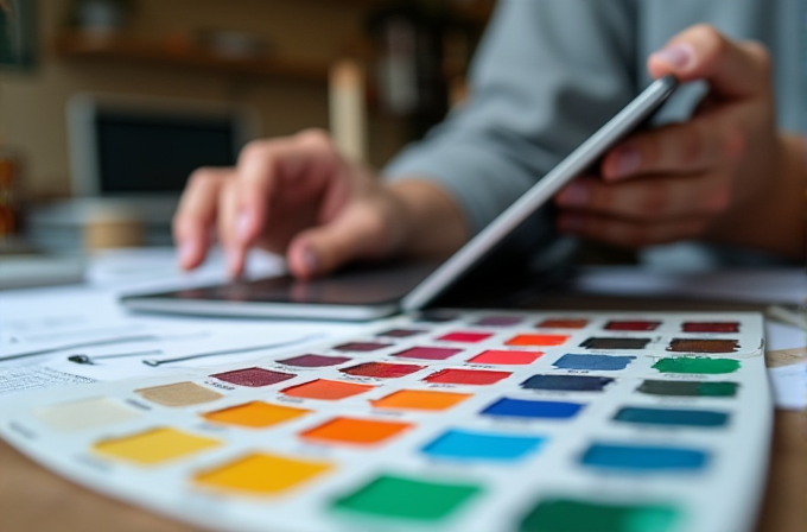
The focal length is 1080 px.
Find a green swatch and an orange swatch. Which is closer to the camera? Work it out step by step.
Green swatch: at (407, 498), depth ~ 27.5 cm
Orange swatch: at (355, 431), depth ~ 32.7 cm
Depths: 27.5 < 32.7
Answer: green swatch
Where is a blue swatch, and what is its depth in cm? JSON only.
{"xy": [482, 445], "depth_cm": 30.7}
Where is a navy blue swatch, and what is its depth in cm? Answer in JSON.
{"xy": [643, 457], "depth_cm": 28.9}
